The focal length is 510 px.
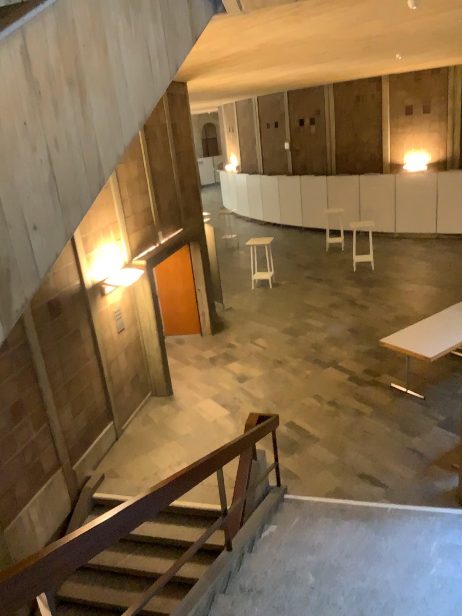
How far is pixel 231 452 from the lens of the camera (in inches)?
130

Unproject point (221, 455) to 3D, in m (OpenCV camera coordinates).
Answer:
(-0.05, 0.96, 3.20)

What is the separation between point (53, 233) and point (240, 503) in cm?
291

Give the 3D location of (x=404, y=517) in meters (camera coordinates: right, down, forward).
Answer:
(1.48, 1.84, 4.38)

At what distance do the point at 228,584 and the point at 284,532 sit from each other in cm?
102

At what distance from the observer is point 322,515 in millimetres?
4543

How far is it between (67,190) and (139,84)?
39.4 inches

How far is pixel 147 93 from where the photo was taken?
2.89 metres

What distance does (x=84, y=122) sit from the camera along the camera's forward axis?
231cm

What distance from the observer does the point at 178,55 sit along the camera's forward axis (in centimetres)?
345

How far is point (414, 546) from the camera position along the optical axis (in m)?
3.98

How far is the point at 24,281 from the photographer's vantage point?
74.1 inches

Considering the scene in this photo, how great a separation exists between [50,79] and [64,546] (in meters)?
1.77

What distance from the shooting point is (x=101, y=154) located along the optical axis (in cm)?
244

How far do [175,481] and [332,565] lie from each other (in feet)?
5.72

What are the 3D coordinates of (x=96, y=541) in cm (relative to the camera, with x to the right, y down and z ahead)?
(-50, 91, 194)

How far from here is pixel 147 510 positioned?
7.73 feet
